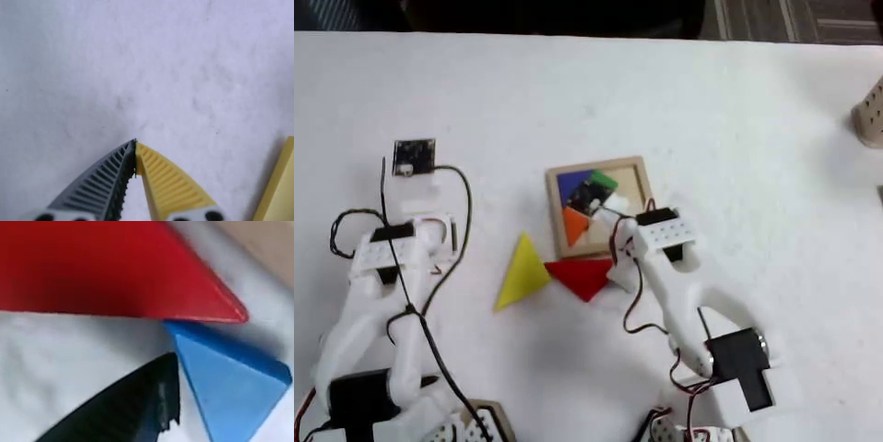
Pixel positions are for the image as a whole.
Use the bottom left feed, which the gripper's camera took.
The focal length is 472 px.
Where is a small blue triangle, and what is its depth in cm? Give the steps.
Location: (230, 382)
Edges: (194, 397), (283, 362)
Size in the image = sqrt((283 - 194)^2 + (397 - 362)^2) = 96 px
Actual size ≈ 2.4 cm
Depth = focal length * actual size / size in the image = 472 * 2.4 / 96 = 11.8 cm
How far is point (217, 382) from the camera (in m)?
0.114
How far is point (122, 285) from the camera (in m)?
0.106
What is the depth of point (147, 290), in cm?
10.6
